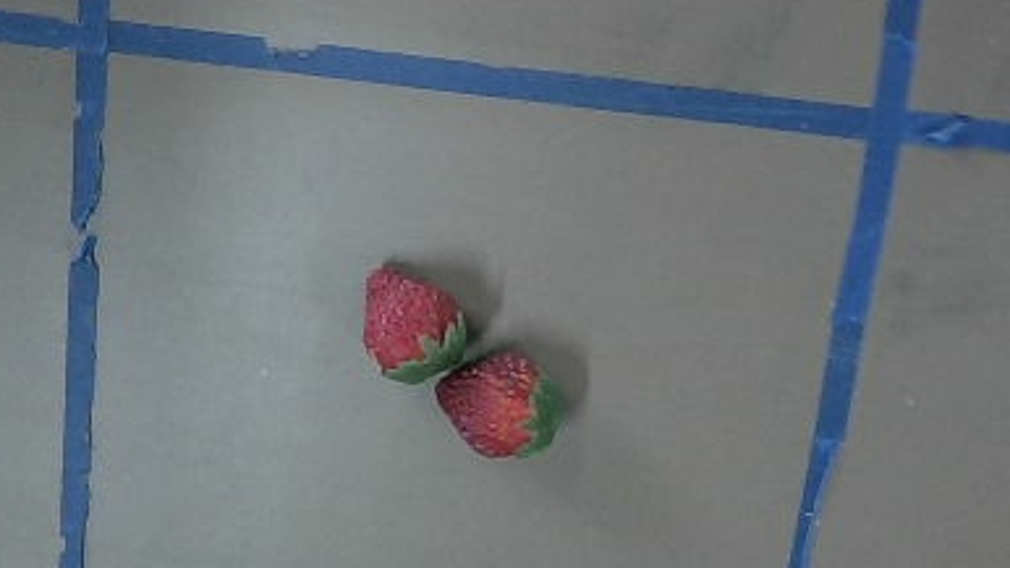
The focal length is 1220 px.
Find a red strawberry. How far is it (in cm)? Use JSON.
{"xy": [498, 401], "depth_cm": 36.5}
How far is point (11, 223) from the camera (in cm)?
39.2
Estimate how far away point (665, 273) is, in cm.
38.1
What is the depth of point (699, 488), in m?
0.395
